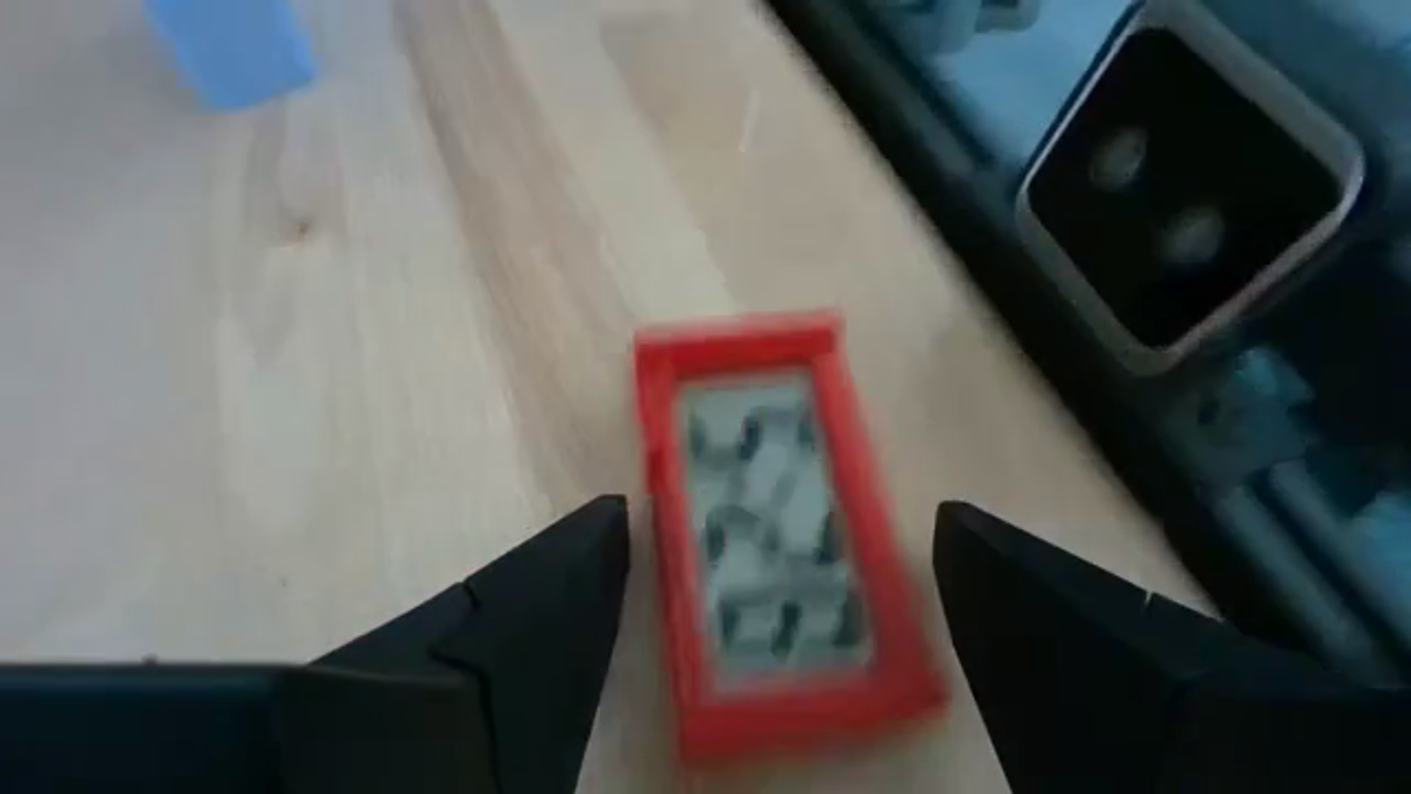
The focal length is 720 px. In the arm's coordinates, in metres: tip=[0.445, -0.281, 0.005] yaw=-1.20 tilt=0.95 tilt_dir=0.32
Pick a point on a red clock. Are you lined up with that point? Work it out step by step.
Red clock: pixel (801, 662)
Where the gripper would land, going straight down: (778, 528)
Offset right in the image ~ 0.002 m
Offset up in the image ~ -0.021 m
Image right, in the arm's axes = (cos(yaw), sin(yaw)) = (cos(-1.20), sin(-1.20)) = (0.362, -0.932)
Image up, in the arm's axes = (-sin(yaw), cos(yaw)) = (0.932, 0.362)
Move = offset right * image right + offset up * image up = 0.002 * (0.362, -0.932) + (-0.021) * (0.932, 0.362) = (-0.019, -0.009) m
Goal = tip + move = (0.445, -0.281) + (-0.019, -0.009) = (0.426, -0.290) m
Length of the move = sqrt((-0.019)**2 + (-0.009)**2) = 0.021 m
Lined up (within 0.02 m)? 0.021 >= 0.02, so no
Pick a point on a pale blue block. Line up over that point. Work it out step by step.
Pale blue block: pixel (237, 43)
Where the gripper would land, going straight down: (778, 528)
Offset right in the image ~ -0.115 m
Offset up in the image ~ 0.107 m
Image right, in the arm's axes = (cos(yaw), sin(yaw)) = (cos(-1.20), sin(-1.20)) = (0.362, -0.932)
Image up, in the arm's axes = (-sin(yaw), cos(yaw)) = (0.932, 0.362)
Move = offset right * image right + offset up * image up = -0.115 * (0.362, -0.932) + 0.107 * (0.932, 0.362) = (0.058, 0.146) m
Goal = tip + move = (0.445, -0.281) + (0.058, 0.146) = (0.503, -0.135) m
Length of the move = sqrt(0.058**2 + 0.146**2) = 0.157 m
Lined up before the move (within 0.02 m)? 0.157 >= 0.02, so no
